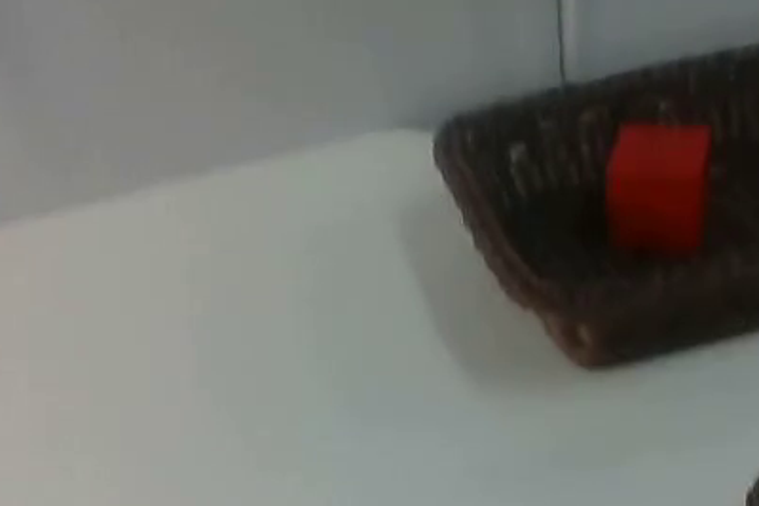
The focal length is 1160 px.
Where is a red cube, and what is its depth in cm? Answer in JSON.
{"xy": [659, 160], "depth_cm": 60.7}
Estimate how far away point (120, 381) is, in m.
0.617
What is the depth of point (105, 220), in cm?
72.3
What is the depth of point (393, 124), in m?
0.778
